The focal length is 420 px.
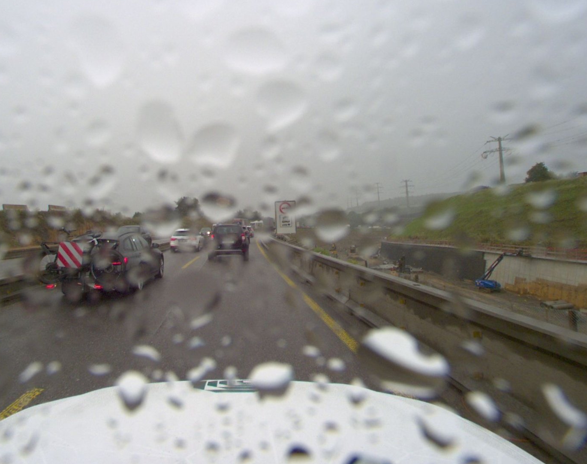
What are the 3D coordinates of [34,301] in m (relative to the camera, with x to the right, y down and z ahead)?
(-4.83, 1.28, 7.01)

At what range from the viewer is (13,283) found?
6.85 m

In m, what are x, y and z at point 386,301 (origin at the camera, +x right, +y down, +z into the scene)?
(1.14, 0.90, 5.81)

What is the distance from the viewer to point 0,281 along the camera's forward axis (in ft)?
22.3

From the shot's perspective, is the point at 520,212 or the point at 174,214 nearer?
the point at 174,214

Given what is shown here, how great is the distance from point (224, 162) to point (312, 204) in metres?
5.89

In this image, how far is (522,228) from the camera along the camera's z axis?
254ft

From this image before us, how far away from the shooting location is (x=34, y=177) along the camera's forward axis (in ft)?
23.1

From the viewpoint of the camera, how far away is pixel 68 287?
7.27m

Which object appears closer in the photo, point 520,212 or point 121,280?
point 121,280

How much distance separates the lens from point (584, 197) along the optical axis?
71974mm

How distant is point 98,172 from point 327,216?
740 inches

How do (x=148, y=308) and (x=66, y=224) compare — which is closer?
(x=148, y=308)

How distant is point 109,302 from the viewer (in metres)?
7.54

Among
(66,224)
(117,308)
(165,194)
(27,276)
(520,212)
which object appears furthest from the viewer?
(520,212)

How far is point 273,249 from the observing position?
2137cm

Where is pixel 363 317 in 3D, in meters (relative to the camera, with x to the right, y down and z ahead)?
(0.99, 1.30, 6.77)

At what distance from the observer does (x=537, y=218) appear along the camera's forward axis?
252 feet

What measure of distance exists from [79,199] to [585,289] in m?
57.8

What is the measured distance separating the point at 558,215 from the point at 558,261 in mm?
18057

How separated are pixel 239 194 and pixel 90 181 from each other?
1785 centimetres

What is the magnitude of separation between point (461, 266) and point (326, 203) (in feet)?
219

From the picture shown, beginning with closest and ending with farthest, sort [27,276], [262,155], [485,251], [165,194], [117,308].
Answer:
[27,276]
[117,308]
[165,194]
[262,155]
[485,251]
